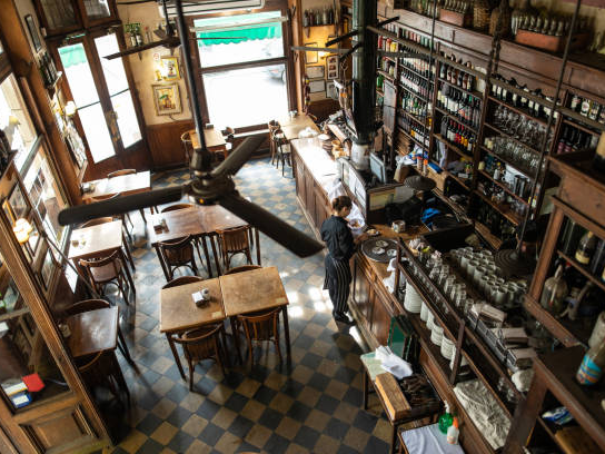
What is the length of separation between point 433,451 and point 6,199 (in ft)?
15.8

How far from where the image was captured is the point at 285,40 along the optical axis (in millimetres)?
10285

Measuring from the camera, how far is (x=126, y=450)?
15.7 feet

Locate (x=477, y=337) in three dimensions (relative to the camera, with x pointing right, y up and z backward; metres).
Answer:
(1.26, -0.80, -3.19)

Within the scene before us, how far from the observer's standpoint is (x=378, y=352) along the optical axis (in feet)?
15.0

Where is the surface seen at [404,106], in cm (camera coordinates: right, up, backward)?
(186, 221, -810)

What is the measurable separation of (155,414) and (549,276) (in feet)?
14.7

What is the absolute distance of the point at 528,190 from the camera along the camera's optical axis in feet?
17.2

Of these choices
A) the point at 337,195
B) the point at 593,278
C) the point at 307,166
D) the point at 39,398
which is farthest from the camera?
the point at 307,166

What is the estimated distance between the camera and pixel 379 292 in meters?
5.06

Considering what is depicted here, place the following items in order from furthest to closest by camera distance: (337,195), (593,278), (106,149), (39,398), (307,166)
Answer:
(106,149), (307,166), (337,195), (39,398), (593,278)

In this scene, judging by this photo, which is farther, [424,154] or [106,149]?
[106,149]

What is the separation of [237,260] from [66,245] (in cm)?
263

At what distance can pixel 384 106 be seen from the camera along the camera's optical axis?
8.74 m

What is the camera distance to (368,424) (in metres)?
4.83

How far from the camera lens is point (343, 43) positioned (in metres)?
10.2

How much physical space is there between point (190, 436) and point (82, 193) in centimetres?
464

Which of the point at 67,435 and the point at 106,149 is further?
the point at 106,149

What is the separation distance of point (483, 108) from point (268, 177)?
17.7 feet

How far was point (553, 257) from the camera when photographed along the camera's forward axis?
8.28 ft

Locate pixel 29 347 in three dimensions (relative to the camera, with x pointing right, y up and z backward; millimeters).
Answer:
(-2635, -1164, -4239)

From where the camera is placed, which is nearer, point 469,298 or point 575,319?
point 575,319

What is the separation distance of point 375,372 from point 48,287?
407cm
